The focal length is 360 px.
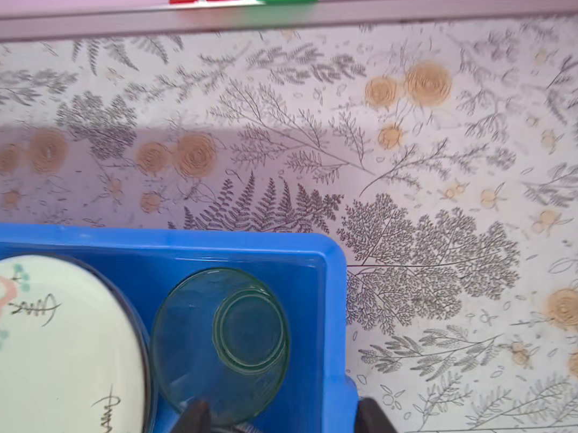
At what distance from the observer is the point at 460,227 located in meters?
0.304

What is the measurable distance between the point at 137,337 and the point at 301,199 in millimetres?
165

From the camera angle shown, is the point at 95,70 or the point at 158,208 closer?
the point at 158,208

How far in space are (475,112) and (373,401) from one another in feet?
0.964

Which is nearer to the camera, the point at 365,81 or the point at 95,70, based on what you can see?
the point at 365,81

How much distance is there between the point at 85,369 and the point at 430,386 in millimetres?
271

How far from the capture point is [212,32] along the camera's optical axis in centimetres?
34.8

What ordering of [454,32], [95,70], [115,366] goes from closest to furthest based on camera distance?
[115,366]
[454,32]
[95,70]

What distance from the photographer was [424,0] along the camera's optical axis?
1.140 ft

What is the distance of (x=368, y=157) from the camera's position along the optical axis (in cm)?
31.8

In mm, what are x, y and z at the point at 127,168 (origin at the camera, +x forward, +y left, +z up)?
(335, 152, 42)

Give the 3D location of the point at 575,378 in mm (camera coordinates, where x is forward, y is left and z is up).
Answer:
(282, -218, -116)

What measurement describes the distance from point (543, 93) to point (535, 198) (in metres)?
0.087

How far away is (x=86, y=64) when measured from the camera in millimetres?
354

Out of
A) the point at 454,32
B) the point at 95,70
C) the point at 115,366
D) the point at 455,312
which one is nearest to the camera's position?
the point at 115,366

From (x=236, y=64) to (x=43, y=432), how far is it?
12.97 inches

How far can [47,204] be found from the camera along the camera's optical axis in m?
0.337

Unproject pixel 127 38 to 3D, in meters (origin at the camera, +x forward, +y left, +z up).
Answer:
(0.354, 0.160, 0.164)

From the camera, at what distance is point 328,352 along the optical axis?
20.4 cm

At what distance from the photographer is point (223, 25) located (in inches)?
13.82

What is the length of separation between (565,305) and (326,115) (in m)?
0.241

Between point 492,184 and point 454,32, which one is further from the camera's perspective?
point 454,32

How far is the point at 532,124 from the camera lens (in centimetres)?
31.1
